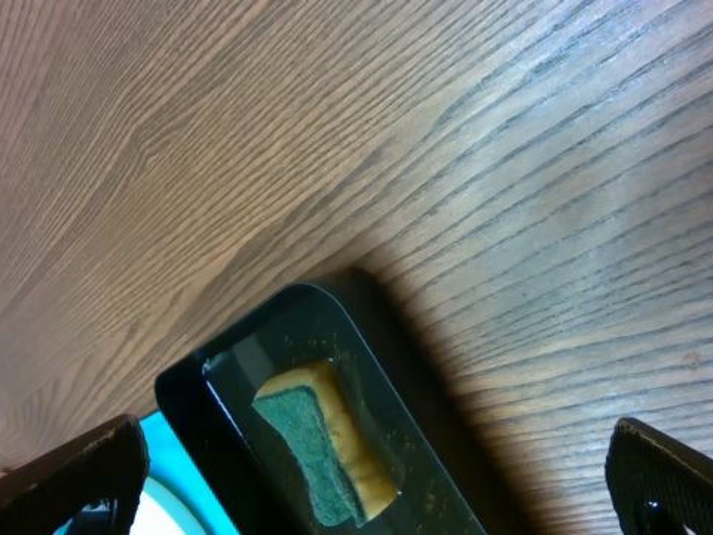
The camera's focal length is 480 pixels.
Q: What is the depth value of the surface at (119,336)? [meters]
A: Roughly 0.41 m from the viewpoint.
Q: Report the depth value at the surface at (230,427). [meters]
A: Looks like 0.35 m.
Q: Camera-wise, the surface at (438,360) or the surface at (633,407), which is closer?
A: That would be the surface at (633,407).
Q: So which is further, the surface at (149,193) or the surface at (324,260)?
A: The surface at (149,193) is farther.
